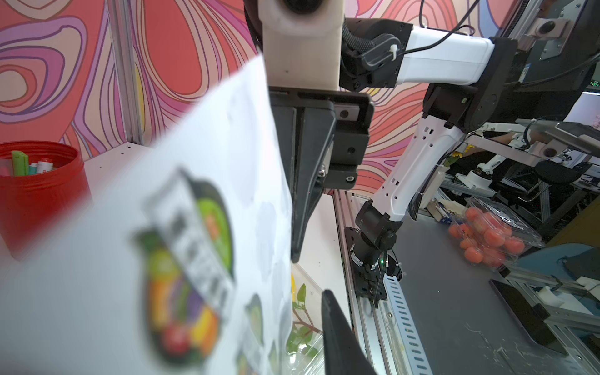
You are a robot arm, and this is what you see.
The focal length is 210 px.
The side offset from the fingertips to the red pen cup @ x=53, y=196 works out to 37 cm left.
The forward distance from the fingertips along the approach axis to the red pen cup @ x=53, y=196 is 21 cm.
